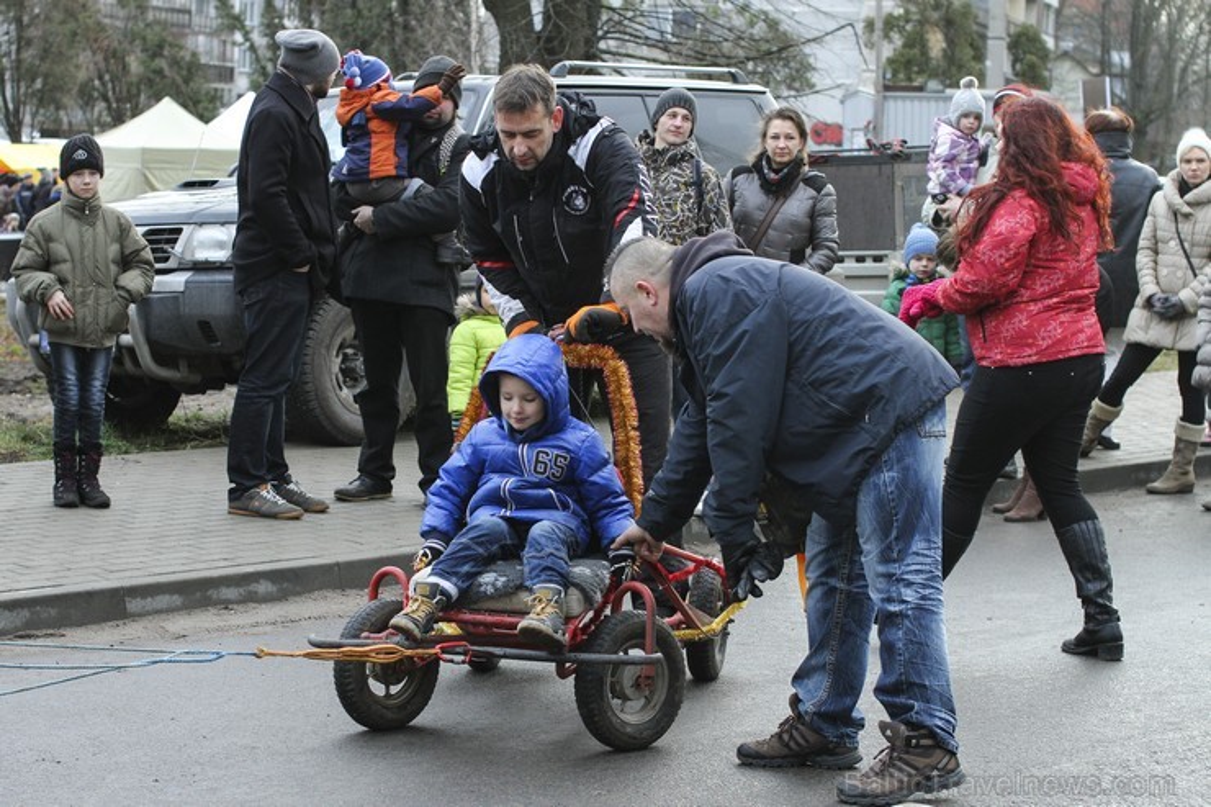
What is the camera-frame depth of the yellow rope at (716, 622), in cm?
1215.6
